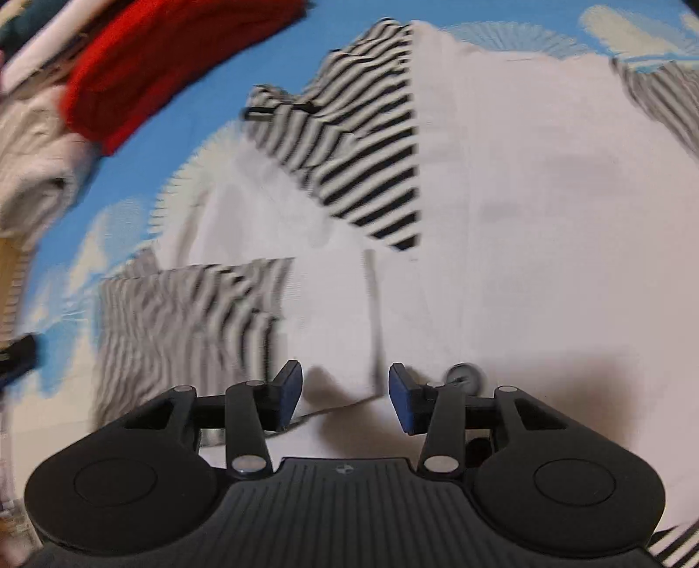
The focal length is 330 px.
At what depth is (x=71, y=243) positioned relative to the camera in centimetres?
49.3

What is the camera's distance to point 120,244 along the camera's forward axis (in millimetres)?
368

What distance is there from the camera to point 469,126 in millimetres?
192

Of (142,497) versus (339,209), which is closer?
(142,497)

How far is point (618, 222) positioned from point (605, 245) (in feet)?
0.07

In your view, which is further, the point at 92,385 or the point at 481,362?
the point at 92,385

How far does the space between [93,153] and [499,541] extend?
0.96 m

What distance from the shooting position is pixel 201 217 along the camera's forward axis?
26.7 cm

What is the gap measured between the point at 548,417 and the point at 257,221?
229mm

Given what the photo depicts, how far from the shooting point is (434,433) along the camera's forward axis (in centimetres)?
6.9

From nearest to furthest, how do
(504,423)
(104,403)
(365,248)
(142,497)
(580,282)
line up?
(142,497), (504,423), (580,282), (365,248), (104,403)

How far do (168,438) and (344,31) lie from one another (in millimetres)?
552

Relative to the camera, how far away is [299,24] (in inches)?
18.86

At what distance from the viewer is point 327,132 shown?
0.763 feet

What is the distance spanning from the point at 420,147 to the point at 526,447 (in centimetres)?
19.8

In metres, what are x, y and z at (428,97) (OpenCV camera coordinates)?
(0.059, -0.145, 0.205)

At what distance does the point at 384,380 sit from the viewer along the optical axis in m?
0.16

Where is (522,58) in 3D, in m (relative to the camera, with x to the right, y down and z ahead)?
(0.136, -0.185, 0.181)

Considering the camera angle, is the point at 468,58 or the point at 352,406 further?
the point at 468,58

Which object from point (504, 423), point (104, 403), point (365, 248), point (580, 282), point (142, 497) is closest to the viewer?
point (142, 497)

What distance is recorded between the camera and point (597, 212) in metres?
0.15

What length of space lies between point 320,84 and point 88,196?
2.205 ft

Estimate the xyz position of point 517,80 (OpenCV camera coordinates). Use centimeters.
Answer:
(12.5, -15.8, 18.0)
